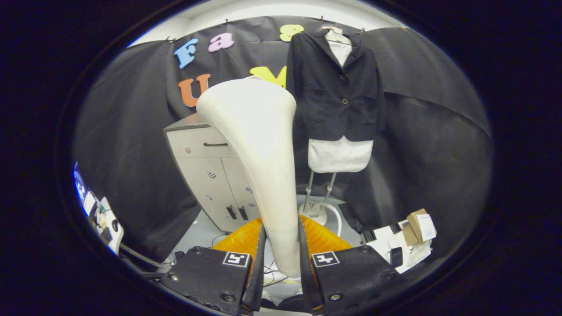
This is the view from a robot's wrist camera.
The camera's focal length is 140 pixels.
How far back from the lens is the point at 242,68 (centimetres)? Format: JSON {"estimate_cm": 70.1}
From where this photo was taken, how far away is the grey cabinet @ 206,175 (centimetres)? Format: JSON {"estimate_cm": 47.9}
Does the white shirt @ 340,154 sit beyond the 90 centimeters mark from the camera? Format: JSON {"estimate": false}
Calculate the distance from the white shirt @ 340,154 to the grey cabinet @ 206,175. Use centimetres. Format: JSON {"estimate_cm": 53.3}
